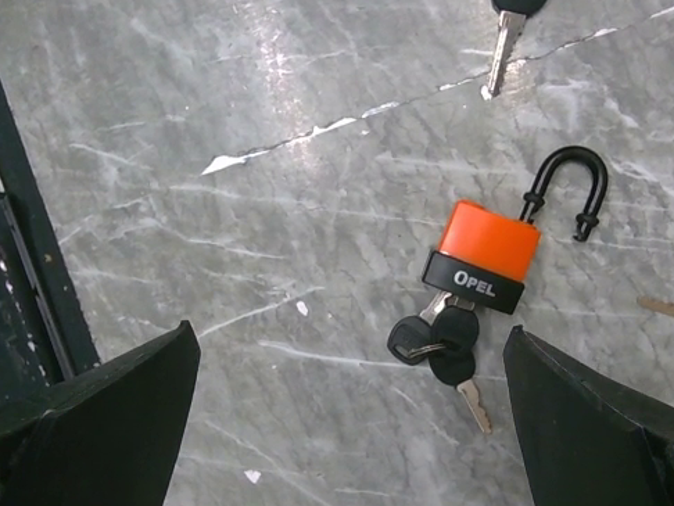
With the point at <667, 488> set to zero depth, the point at <653, 124> sits at 17.4 centimetres.
Taking the point at <640, 384> as the reference, the point at <318, 469> is farther away by 4.9 centimetres.
Comparing how far the point at <612, 300> and the point at <651, 433> are from the camera, the farther is the point at <612, 300>.
The Euclidean distance from the point at <318, 469> to the point at <219, 499> measures 6.7 centimetres.
The Euclidean distance from the point at <667, 488> to the point at <653, 124> measures 22.0 centimetres.
Relative to the camera, the point at <219, 499> sits at a depth of 32.2 centimetres.
